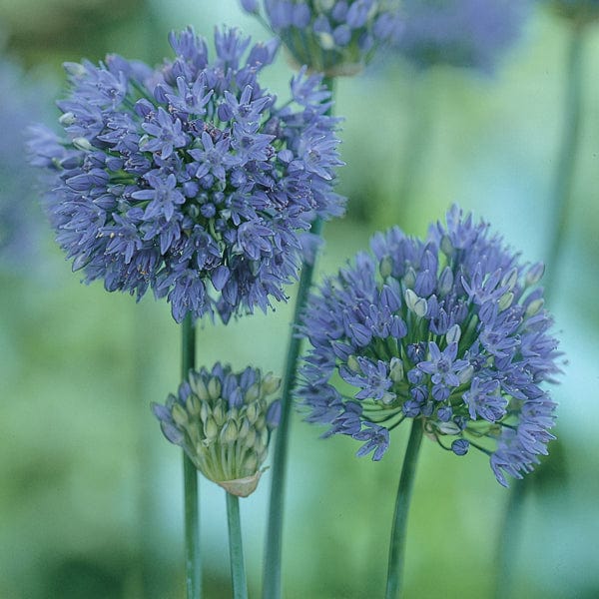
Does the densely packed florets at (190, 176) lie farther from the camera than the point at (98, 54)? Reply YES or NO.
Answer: NO
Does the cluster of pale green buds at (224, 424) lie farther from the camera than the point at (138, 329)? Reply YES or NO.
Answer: NO
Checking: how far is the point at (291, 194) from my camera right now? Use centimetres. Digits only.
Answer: 19
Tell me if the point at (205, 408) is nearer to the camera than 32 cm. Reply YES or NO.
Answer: YES
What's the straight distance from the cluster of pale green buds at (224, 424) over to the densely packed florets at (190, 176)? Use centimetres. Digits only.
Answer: 4
